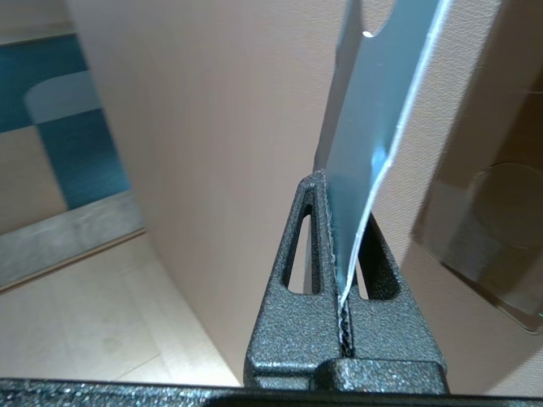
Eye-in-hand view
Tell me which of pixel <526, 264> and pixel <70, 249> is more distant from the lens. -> pixel <70, 249>
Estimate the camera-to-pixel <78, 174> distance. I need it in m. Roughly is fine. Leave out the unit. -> 1.5
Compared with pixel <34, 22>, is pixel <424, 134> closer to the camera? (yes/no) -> Yes
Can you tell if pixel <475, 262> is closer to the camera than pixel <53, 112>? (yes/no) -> Yes
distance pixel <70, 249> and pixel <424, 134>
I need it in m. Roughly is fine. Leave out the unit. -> 1.3
